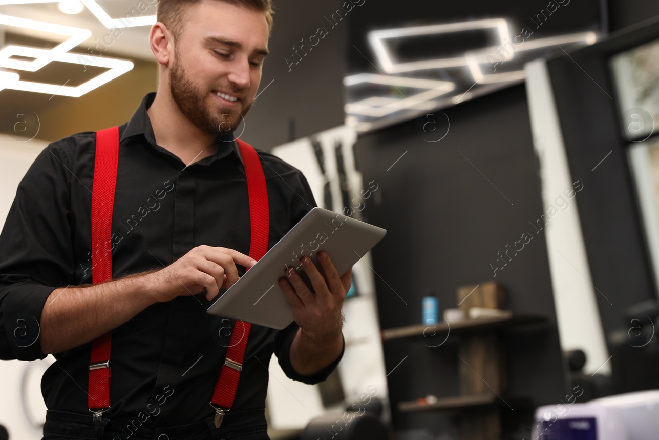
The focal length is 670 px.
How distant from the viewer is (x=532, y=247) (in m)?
3.65

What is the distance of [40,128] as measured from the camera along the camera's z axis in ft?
9.37

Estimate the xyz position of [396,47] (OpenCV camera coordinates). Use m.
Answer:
(0.43, -1.11, 4.31)

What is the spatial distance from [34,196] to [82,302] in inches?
10.2

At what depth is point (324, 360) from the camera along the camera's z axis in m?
1.34

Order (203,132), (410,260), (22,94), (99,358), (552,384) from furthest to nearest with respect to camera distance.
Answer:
(410,260) > (552,384) > (22,94) > (203,132) > (99,358)

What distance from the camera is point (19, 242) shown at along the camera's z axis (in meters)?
1.18

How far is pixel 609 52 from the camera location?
329 cm

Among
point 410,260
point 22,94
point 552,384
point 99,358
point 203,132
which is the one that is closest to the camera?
point 99,358

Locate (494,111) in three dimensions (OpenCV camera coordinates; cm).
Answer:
(96, -63, 391)

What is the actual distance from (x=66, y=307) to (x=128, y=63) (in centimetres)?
193

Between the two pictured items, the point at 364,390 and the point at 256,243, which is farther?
the point at 364,390

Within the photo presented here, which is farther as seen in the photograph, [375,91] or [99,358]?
[375,91]

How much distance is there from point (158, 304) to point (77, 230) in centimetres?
20

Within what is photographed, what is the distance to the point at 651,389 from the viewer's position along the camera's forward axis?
2900mm

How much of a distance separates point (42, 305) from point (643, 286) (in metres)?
2.68

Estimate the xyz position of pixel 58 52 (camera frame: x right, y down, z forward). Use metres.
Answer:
(-1.20, -0.74, 2.98)

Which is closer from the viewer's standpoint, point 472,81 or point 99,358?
point 99,358

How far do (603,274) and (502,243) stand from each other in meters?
0.75

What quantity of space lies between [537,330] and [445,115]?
1398mm

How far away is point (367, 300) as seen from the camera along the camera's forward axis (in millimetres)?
4178

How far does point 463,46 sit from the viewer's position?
12.9ft

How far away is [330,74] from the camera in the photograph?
15.5 feet
